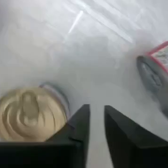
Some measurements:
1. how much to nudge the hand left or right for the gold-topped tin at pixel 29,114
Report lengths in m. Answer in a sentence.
The lateral move that lines the hand up with the gold-topped tin at pixel 29,114 is 0.074 meters left.
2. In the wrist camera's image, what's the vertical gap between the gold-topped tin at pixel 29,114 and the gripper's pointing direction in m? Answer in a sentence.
According to the wrist camera, the gold-topped tin at pixel 29,114 sits relative to the claw's center line at 0.039 meters down.
